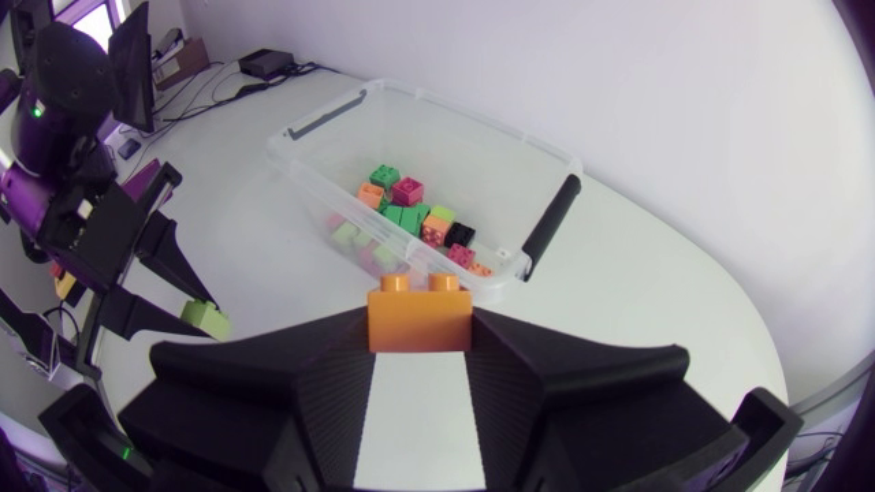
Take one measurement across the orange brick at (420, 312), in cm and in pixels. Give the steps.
Physical span ~ 3.2 cm
Edges: (368, 312), (472, 312)
Span in the image = 472 - 368 = 104 px
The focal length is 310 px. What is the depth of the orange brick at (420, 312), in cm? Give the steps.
Distance from the camera = focal length * physical span / span in the image = 310 * 3.2 / 104 = 9.5 cm
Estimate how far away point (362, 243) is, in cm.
32.0
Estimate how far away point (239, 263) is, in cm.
39.9
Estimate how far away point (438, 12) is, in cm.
51.5
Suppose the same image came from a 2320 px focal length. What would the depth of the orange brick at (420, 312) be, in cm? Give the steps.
Distance from the camera = focal length * physical span / span in the image = 2320 * 3.2 / 104 = 71.4 cm
